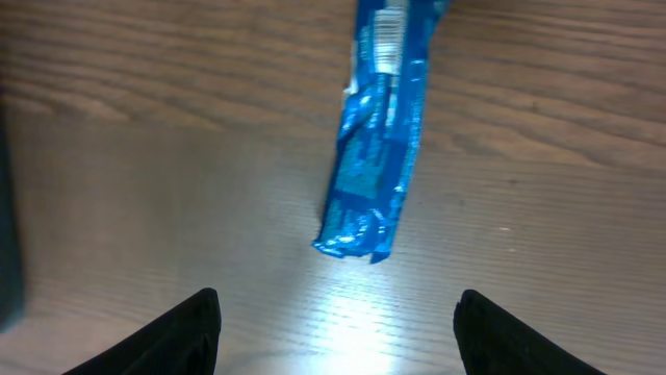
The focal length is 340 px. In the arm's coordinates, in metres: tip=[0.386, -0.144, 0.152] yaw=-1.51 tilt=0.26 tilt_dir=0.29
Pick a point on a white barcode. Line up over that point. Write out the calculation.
White barcode: at (393, 31)
Where the gripper would land: (346, 197)
Error right in the picture ~ 0.026 m
Error up in the picture ~ 0.102 m
Picture right, in the arm's axes = (cos(yaw), sin(yaw)) = (cos(-1.51), sin(-1.51)) = (0.061, -0.998)
Picture up, in the arm's axes = (-sin(yaw), cos(yaw)) = (0.998, 0.061)
Move = error right * picture right + error up * picture up = 0.026 * (0.061, -0.998) + 0.102 * (0.998, 0.061) = (0.103, -0.020) m
Goal = tip + move = (0.386, -0.144) + (0.103, -0.020) = (0.489, -0.164) m
Length of the move = sqrt(0.103**2 + (-0.020)**2) = 0.105 m
Lined up before the move (within 0.02 m)? 0.105 >= 0.02, so no
